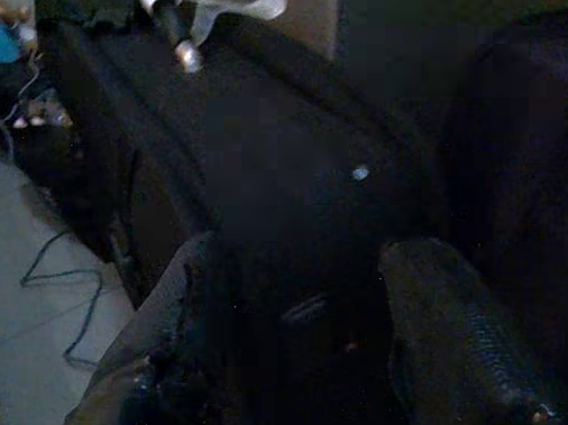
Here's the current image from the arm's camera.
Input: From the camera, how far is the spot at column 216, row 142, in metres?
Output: Roughly 0.342 m
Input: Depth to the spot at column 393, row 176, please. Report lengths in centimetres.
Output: Roughly 33.7 cm
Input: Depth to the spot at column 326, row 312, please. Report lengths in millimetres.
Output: Roughly 333 mm
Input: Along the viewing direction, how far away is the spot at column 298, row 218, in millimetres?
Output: Roughly 307 mm
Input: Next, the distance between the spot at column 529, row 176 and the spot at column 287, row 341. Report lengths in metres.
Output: Roughly 0.235 m
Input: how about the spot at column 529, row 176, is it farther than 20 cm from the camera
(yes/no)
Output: Yes
